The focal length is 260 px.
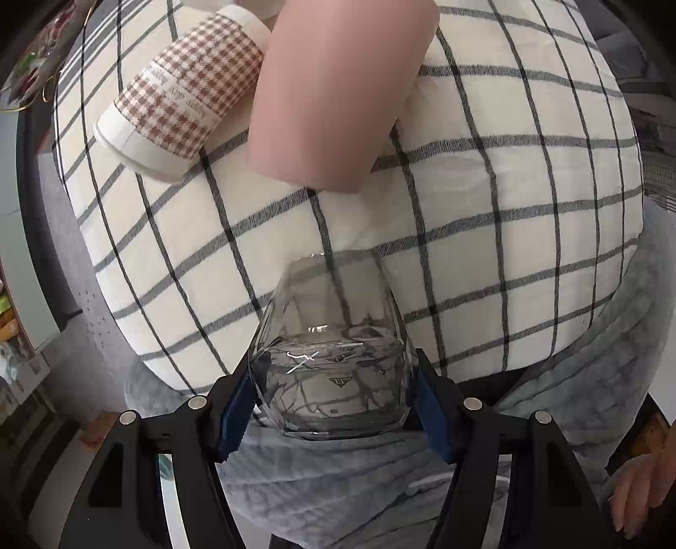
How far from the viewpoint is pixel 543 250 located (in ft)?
0.49

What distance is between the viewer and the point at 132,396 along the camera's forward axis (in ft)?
0.76

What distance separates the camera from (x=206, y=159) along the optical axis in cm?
13.9

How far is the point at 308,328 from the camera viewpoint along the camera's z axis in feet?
0.32

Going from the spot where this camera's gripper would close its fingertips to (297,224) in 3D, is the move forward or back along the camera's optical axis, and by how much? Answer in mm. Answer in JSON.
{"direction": "forward", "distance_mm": 25}

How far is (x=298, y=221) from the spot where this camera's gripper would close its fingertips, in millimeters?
81

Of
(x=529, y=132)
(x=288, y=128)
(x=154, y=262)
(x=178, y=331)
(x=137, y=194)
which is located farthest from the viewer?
(x=178, y=331)

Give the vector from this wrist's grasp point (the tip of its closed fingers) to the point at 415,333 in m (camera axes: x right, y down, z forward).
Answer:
(0.059, -0.001, 0.051)

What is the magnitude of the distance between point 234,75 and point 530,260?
0.22m

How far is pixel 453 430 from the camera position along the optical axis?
0.213 ft

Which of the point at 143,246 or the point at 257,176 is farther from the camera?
the point at 143,246

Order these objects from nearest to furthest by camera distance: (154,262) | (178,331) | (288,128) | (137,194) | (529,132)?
(288,128)
(529,132)
(137,194)
(154,262)
(178,331)

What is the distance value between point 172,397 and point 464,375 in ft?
0.96

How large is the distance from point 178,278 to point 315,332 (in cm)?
14.2

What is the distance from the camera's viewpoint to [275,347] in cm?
9.1

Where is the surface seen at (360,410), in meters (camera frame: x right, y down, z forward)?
(0.010, 0.047, 0.091)

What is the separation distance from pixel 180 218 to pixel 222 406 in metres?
0.14

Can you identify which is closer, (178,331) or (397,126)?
(397,126)

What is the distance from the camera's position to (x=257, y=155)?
0.09 meters

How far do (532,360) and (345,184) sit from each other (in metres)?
0.23

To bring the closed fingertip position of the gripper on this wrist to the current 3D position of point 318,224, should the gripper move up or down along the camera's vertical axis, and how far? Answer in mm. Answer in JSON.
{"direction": "up", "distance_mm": 73}

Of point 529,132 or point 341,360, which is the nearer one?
point 341,360

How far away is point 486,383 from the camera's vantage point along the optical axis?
21.4 cm

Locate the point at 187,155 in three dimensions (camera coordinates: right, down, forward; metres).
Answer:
(-0.077, -0.069, 0.107)

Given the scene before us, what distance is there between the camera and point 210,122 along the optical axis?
0.333 ft

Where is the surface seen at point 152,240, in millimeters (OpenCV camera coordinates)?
(-141, -36, 163)

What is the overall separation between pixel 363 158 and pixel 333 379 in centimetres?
8.9
